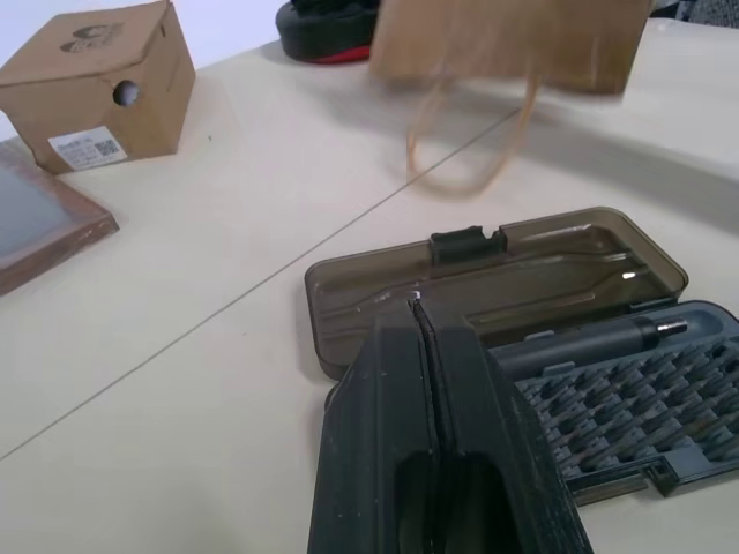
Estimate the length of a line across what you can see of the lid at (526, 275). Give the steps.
Real span: about 20.6 cm
Endpoints: (311, 323), (658, 247)
Span in pixels = sqrt((658 - 311)^2 + (323 - 247)^2) = 355 px
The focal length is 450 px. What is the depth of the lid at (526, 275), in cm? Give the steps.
Depth = focal length * real span / span in pixels = 450 * 20.6 / 355 = 26.1 cm
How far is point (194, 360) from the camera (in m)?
0.243
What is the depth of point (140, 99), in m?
0.376
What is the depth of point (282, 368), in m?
0.235
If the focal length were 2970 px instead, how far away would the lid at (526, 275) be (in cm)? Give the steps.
Depth = focal length * real span / span in pixels = 2970 * 20.6 / 355 = 172.3 cm
